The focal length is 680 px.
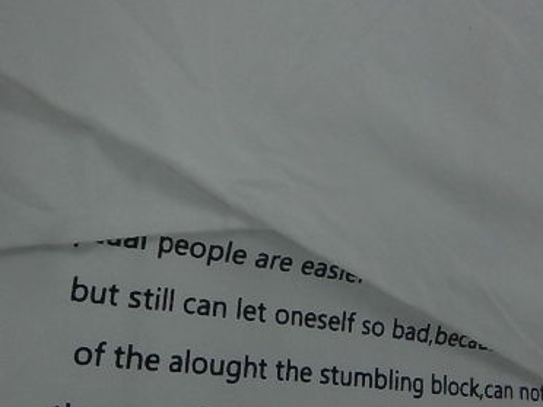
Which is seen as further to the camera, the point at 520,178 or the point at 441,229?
the point at 520,178

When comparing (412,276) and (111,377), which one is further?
(412,276)

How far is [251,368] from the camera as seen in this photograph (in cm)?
28.2

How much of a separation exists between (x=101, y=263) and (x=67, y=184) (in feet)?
0.107

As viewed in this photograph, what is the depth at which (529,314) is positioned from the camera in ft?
1.170

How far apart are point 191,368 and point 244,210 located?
0.067 meters

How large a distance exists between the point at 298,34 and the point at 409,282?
12.6 cm

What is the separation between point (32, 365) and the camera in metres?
0.239

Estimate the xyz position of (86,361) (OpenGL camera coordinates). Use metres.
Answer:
(-0.068, -0.058, -0.249)

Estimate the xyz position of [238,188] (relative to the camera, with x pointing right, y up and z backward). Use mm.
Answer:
(-14, 6, -285)

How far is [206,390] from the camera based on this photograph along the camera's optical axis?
0.271m

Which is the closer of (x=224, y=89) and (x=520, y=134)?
(x=224, y=89)

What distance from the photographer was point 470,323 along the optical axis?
0.338 m

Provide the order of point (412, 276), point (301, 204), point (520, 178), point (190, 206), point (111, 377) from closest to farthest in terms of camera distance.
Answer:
point (111, 377) → point (190, 206) → point (301, 204) → point (412, 276) → point (520, 178)

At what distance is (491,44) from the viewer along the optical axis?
37.0cm

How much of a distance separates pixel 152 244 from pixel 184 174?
31 mm

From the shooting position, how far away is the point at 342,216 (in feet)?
1.014

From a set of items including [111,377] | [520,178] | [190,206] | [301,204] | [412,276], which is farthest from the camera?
[520,178]

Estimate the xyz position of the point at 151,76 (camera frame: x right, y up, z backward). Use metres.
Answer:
(-0.049, 0.052, -0.271)

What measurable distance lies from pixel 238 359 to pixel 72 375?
0.222 feet

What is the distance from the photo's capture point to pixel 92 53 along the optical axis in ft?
0.852

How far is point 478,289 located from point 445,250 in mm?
26

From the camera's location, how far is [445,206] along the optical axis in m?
0.339
